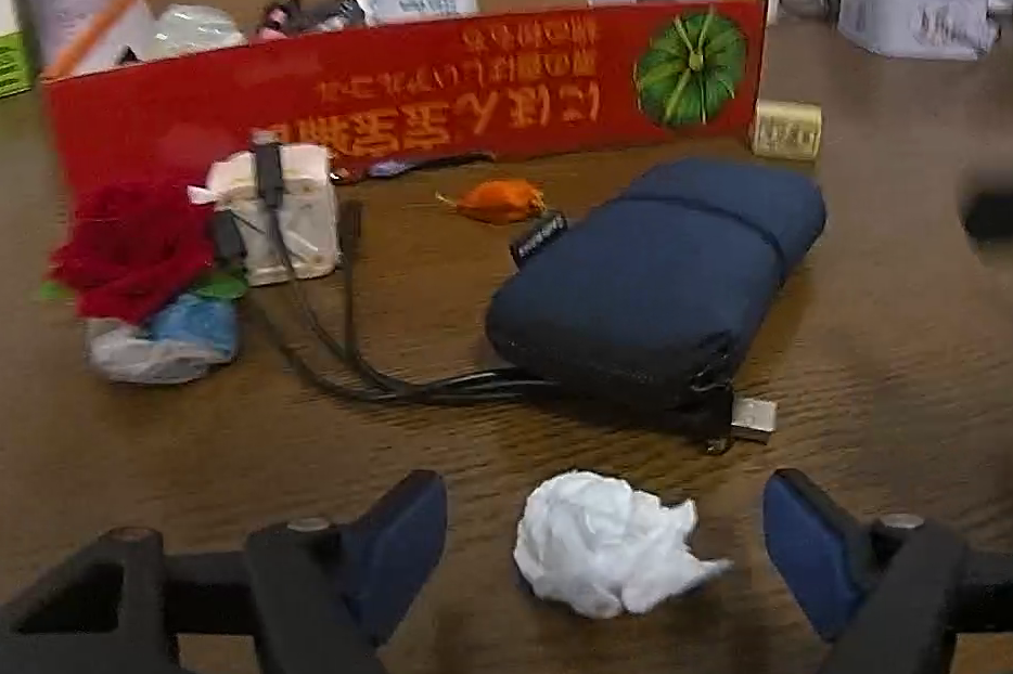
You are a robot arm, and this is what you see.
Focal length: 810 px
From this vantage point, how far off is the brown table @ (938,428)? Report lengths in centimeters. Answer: approximately 21.6 cm
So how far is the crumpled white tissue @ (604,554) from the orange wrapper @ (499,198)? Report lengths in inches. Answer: approximately 7.0 in
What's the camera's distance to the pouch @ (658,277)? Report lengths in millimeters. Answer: approximately 215 mm
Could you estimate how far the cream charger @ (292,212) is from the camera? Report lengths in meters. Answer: approximately 0.261 m
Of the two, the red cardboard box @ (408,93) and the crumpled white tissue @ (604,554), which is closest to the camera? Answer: the crumpled white tissue
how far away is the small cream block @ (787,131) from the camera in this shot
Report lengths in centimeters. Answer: approximately 36.8 cm
